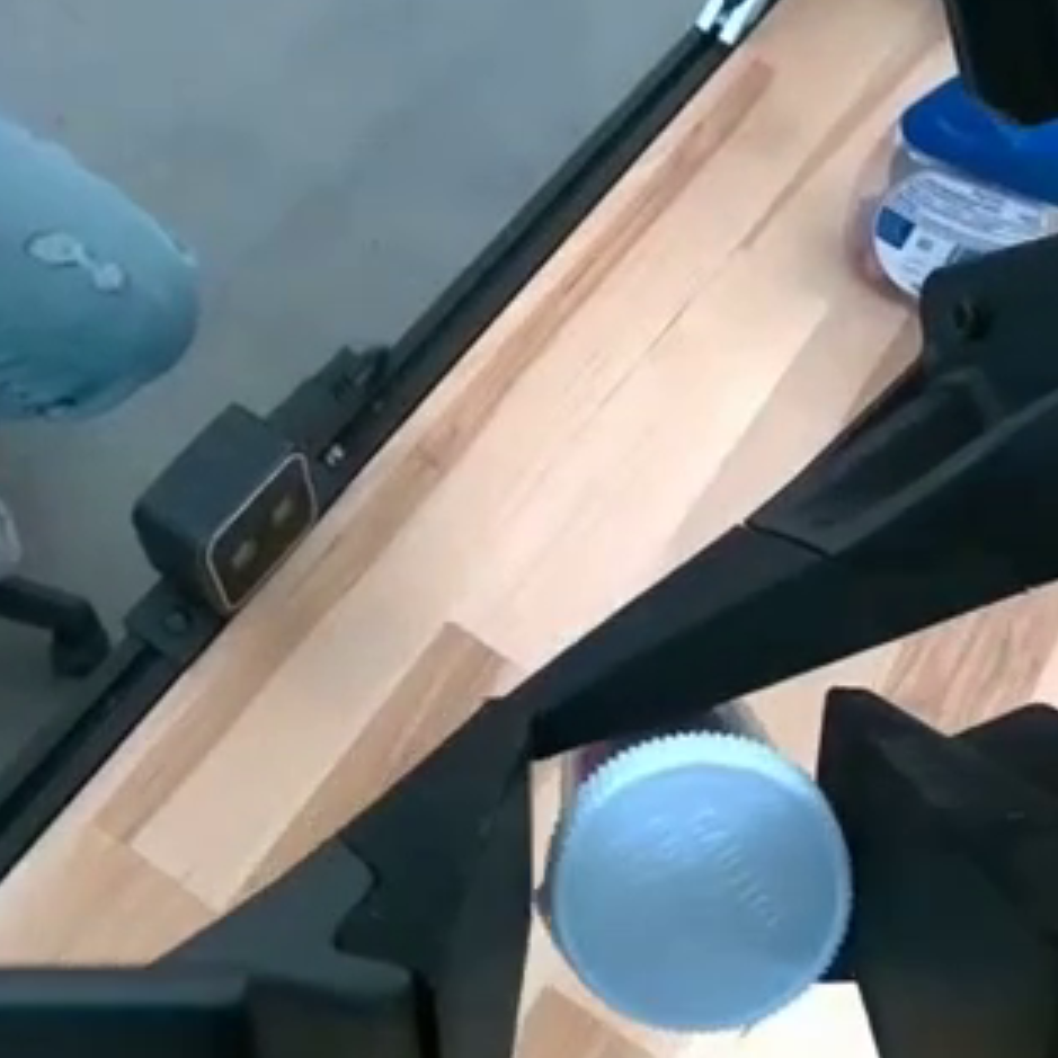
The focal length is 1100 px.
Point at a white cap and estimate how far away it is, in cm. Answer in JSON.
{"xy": [698, 877], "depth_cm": 9.8}
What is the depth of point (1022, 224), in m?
0.386
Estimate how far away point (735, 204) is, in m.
0.446
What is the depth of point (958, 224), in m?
0.396
